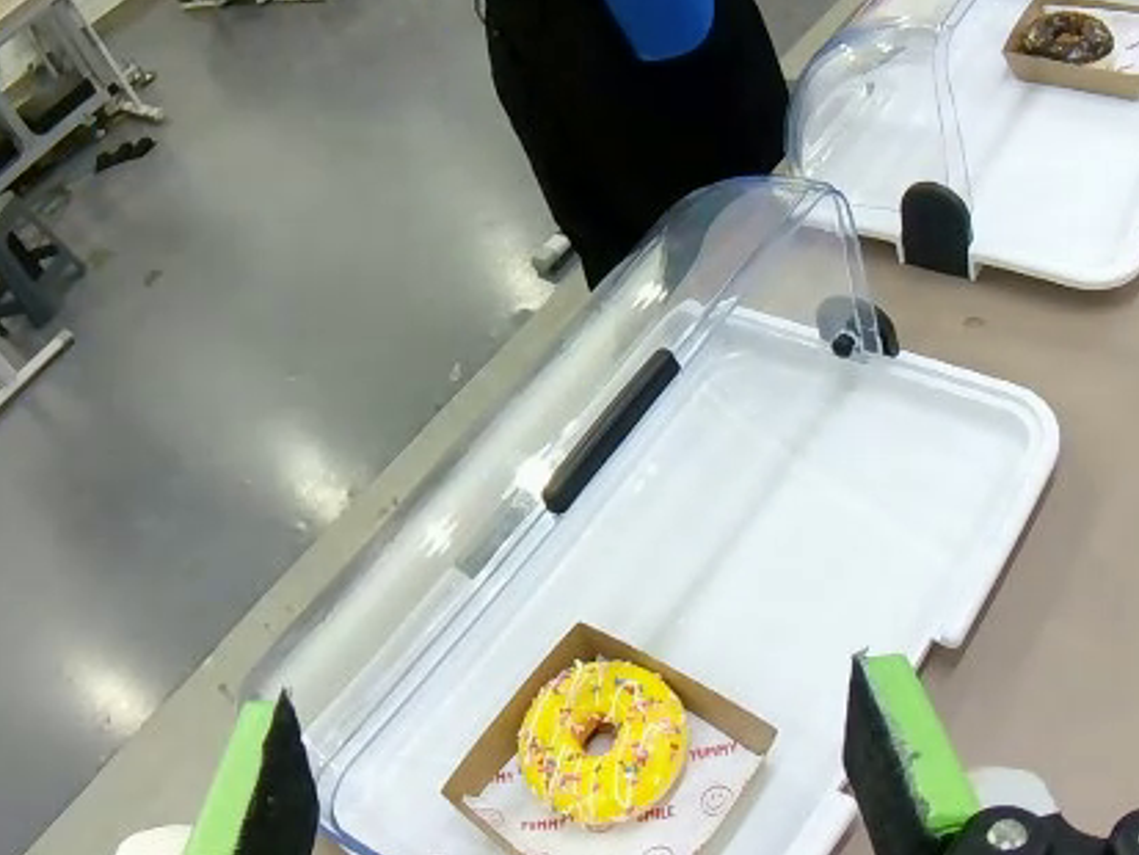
1. Determine whether the yellow donut near (x=608, y=787) is wider than 40 mm.
yes
2. What's the camera depth reading for the yellow donut near (x=608, y=787)? Report lengths in millimetres.
498 mm
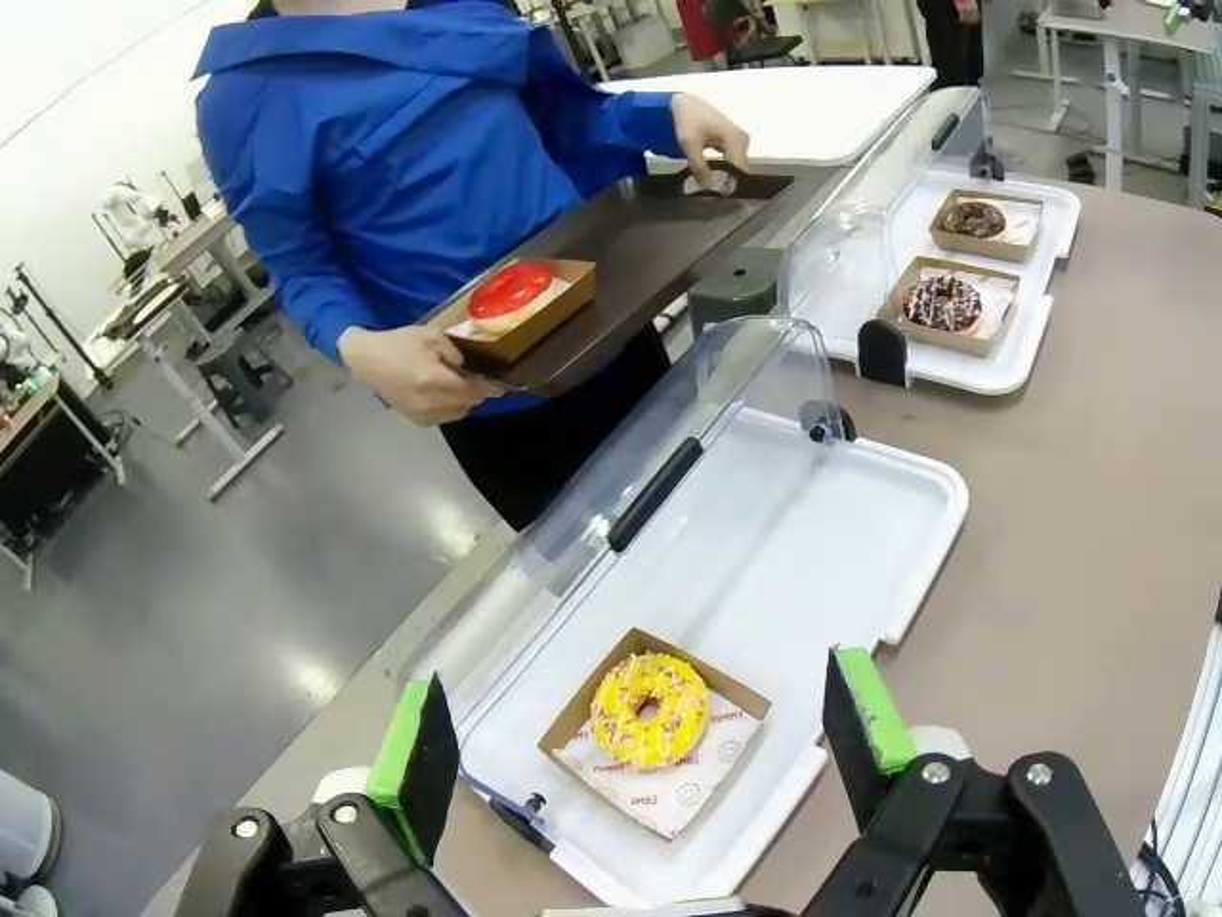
3. What's the camera depth reading for the yellow donut near (x=652, y=744)? Report lengths in millimetres.
493 mm
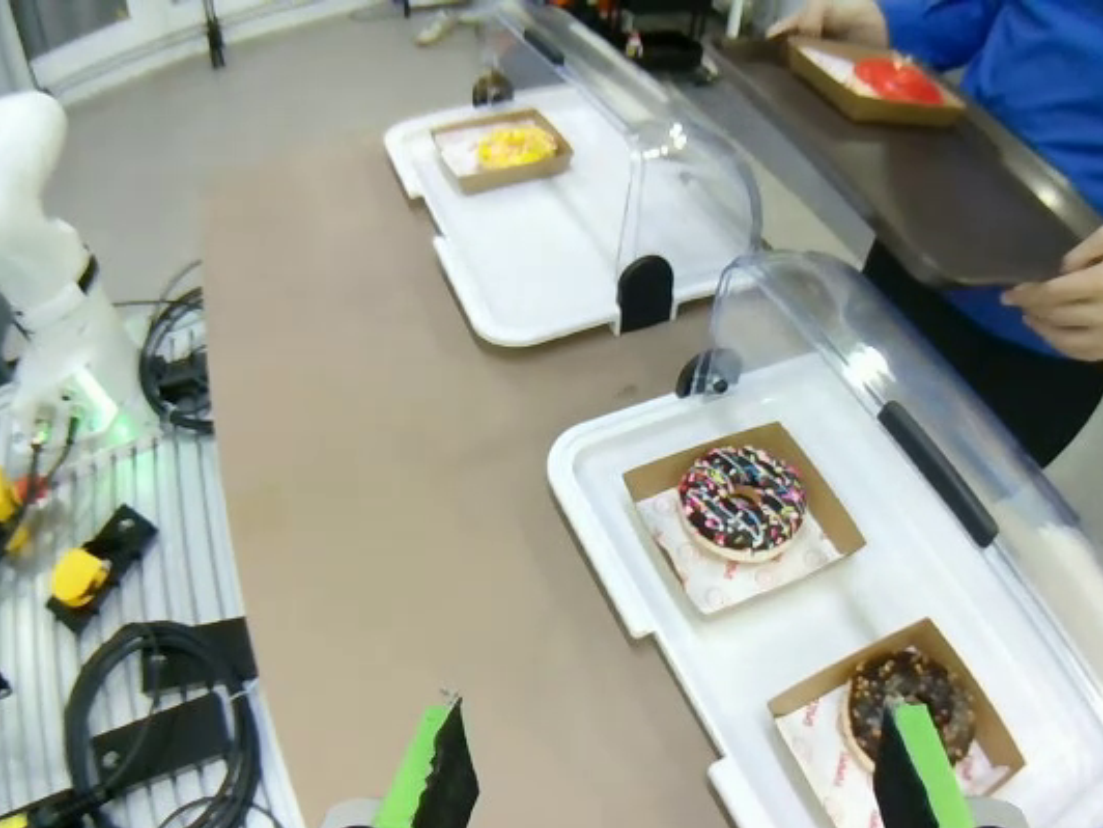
4. What's the camera depth reading for the sprinkled donut near (x=743, y=499)? Report lengths in millimetres.
540 mm
